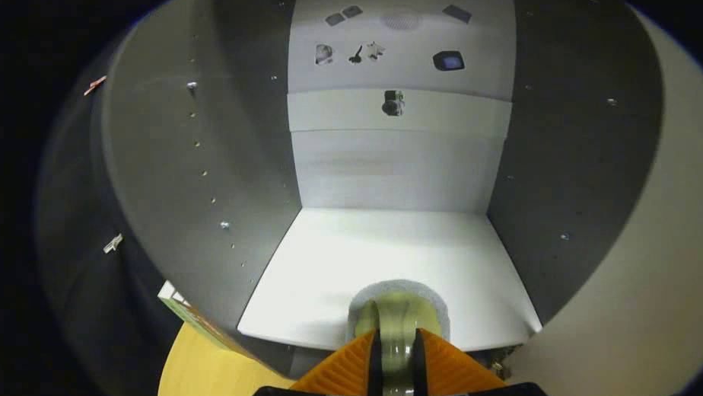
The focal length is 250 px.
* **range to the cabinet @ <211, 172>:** 22.5 centimetres.
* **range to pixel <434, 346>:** 10.4 centimetres.
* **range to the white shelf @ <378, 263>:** 30.7 centimetres.
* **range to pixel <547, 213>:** 21.9 centimetres.
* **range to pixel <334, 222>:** 40.7 centimetres.
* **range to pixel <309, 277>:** 29.7 centimetres.
